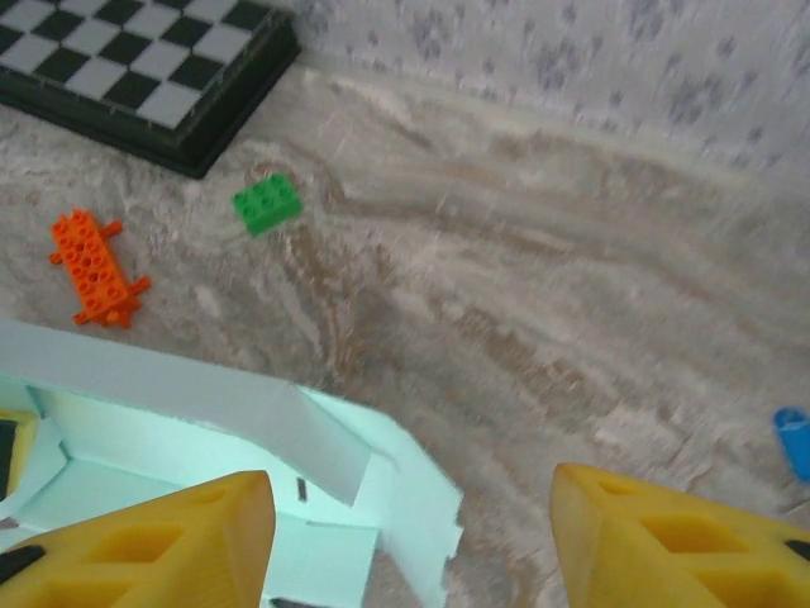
(1) would the green brick at 267,203 be more than 2 centimeters across
A) No B) Yes
Solution: B
(2) Report the depth value at the green brick at 267,203.
A) 19.5 centimeters B) 13.8 centimeters C) 27.7 centimeters D) 39.2 centimeters
Solution: D
(3) Say how far the orange brick at 95,266 is from the green brick at 267,203.
A) 25.6 centimeters B) 7.3 centimeters C) 13.7 centimeters
Solution: C
